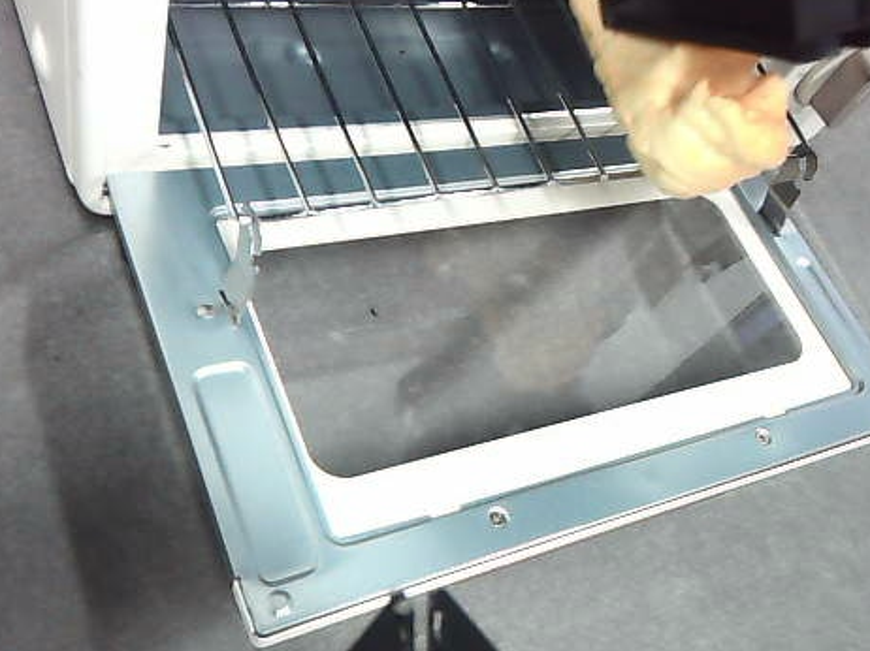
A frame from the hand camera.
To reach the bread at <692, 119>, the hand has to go right.
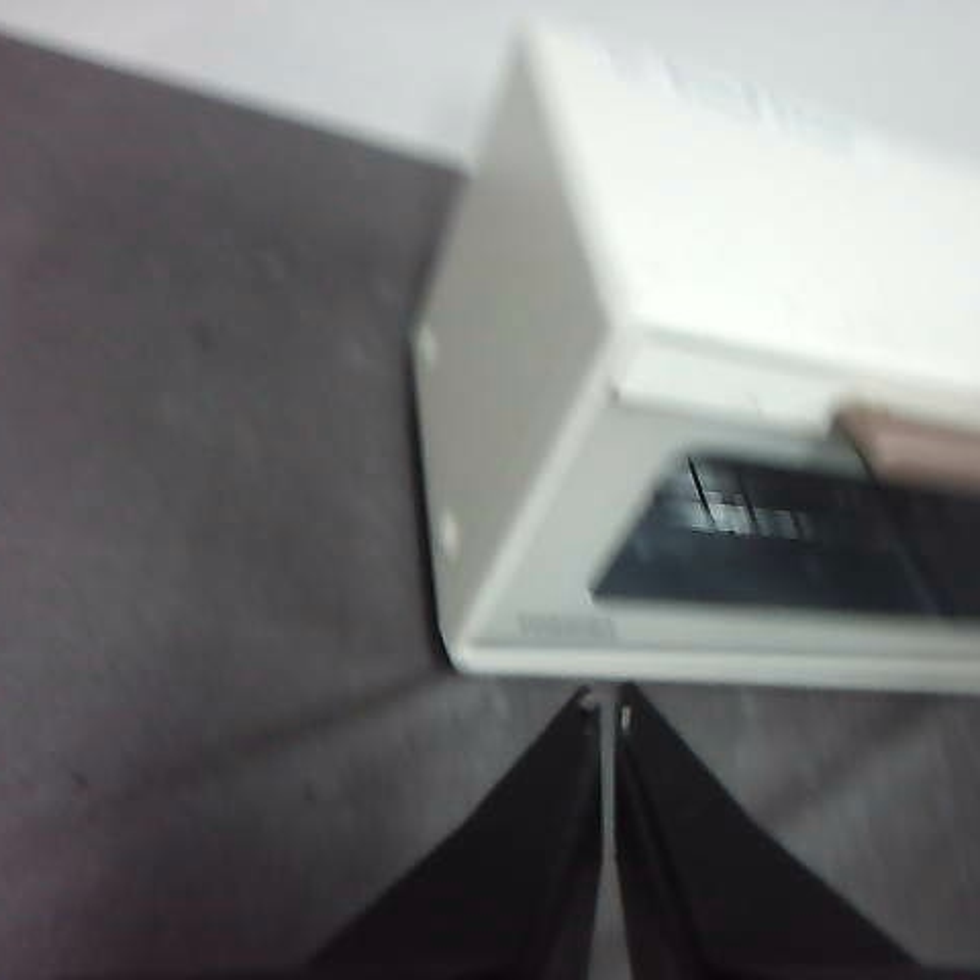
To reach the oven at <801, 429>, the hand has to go right.
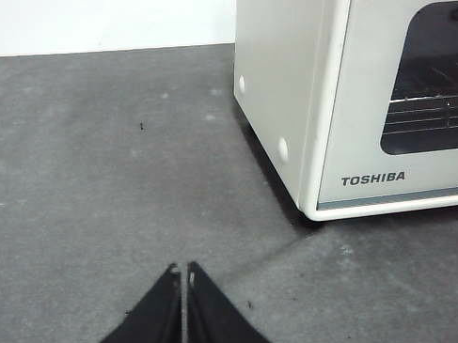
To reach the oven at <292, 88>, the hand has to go right.
